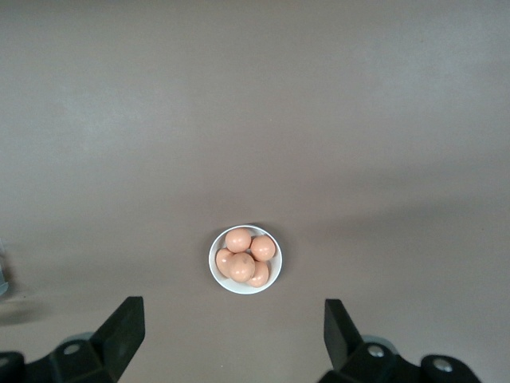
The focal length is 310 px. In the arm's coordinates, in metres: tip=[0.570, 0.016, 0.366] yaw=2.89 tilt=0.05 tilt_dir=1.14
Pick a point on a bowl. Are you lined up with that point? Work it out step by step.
Bowl: at (217, 272)
Where the gripper would land: (250, 193)
Error right in the picture ≈ -0.057 m
Error up in the picture ≈ -0.127 m
Picture right, in the arm's axes = (cos(yaw), sin(yaw)) = (cos(2.89), sin(2.89)) = (-0.969, 0.249)
Picture up, in the arm's axes = (-sin(yaw), cos(yaw)) = (-0.249, -0.969)
Move = error right × picture right + error up × picture up = -0.057 × (-0.969, 0.249) + (-0.127) × (-0.249, -0.969) = (0.087, 0.109) m
Target = tip + move = (0.570, 0.016) + (0.087, 0.109) = (0.657, 0.125) m
Distance to move = √(0.087² + 0.109²) = 0.139 m
Lined up (within 0.02 m)? 0.139 ≥ 0.02, so no
